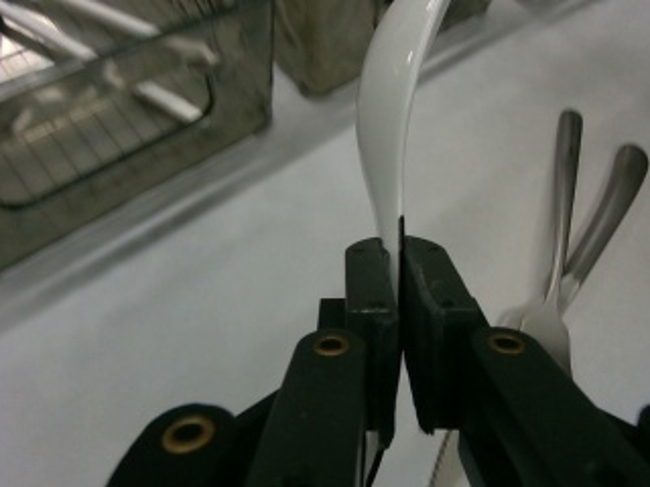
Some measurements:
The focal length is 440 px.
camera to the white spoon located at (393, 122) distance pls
About 10 centimeters.

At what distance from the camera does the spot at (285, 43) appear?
About 22 centimeters.

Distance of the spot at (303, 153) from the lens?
About 22 centimeters.

